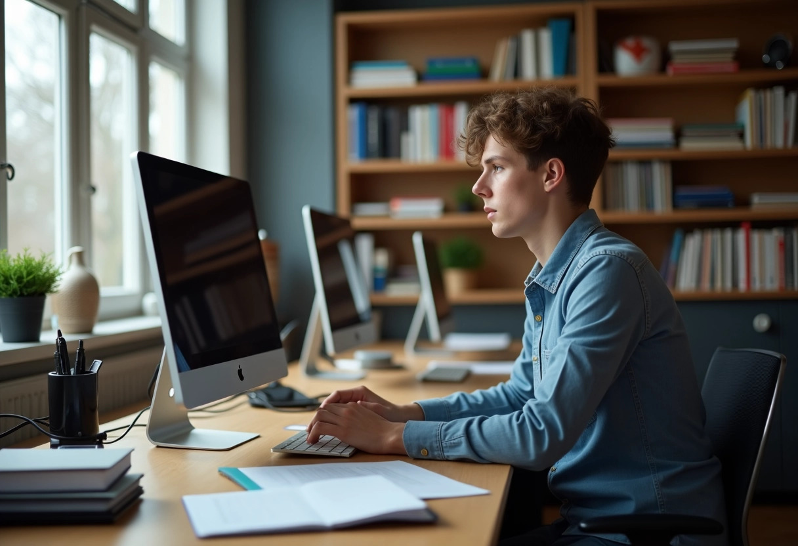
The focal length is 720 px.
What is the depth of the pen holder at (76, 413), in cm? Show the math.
Endpoints: (73, 374), (73, 444)
Real span ≈ 12.7 cm
Span in the image = 444 − 374 = 70 px
Depth = focal length × real span ÷ span in the image = 720 × 12.7 ÷ 70 = 130.6 cm
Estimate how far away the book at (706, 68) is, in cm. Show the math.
Endpoints: (666, 68), (739, 67)
Real span ≈ 35.7 cm
Span in the image = √((739 − 666)² + (68 − 67)²) = 73 px
Depth = focal length × real span ÷ span in the image = 720 × 35.7 ÷ 73 = 352.1 cm
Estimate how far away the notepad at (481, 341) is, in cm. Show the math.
Endpoints: (443, 341), (510, 341)
Real span ≈ 30.3 cm
Span in the image = 510 − 443 = 67 px
Depth = focal length × real span ÷ span in the image = 720 × 30.3 ÷ 67 = 325.6 cm
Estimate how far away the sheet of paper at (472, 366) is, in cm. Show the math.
Endpoints: (427, 367), (512, 368)
Real span ≈ 31.7 cm
Span in the image = √((512 − 427)² + (368 − 367)²) = 85 px
Depth = focal length × real span ÷ span in the image = 720 × 31.7 ÷ 85 = 268.5 cm
